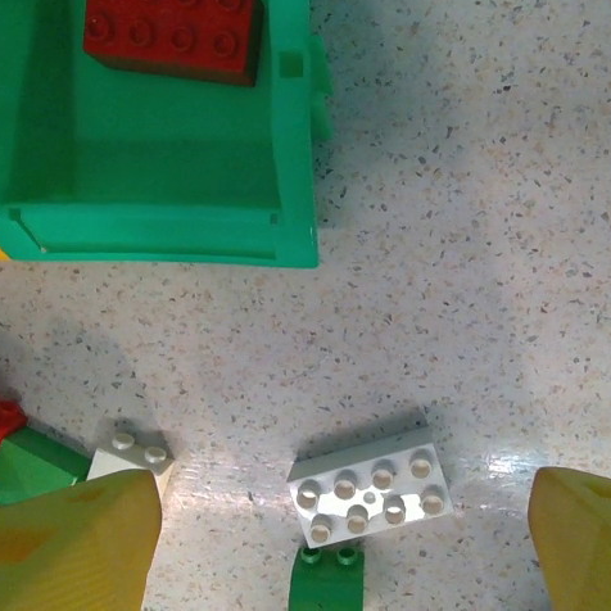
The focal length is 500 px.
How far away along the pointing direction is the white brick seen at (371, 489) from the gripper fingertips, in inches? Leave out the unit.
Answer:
3.3
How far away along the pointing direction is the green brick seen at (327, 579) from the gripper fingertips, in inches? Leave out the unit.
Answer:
2.9
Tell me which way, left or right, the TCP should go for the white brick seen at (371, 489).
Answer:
right
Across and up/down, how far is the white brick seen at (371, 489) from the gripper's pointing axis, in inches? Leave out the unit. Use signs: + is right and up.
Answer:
[0.5, -3.4]
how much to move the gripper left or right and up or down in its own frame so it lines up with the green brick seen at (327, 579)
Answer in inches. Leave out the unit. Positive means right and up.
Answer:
[-0.2, -5.1]
